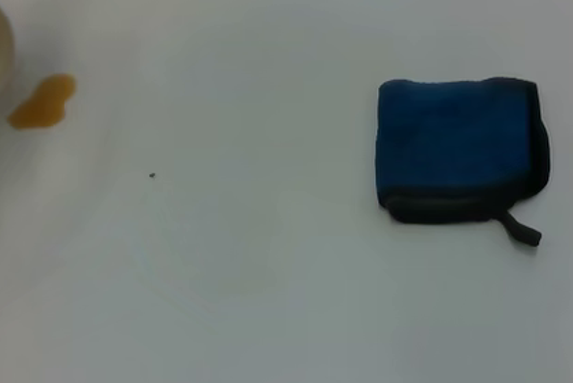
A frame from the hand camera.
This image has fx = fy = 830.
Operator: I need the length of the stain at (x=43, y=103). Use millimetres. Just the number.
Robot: 58
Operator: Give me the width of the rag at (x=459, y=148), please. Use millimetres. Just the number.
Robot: 117
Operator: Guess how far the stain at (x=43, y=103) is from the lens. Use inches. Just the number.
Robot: 25
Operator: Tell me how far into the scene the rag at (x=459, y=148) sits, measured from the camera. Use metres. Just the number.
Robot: 0.58
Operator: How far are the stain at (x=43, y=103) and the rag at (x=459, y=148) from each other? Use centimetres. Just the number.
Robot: 31
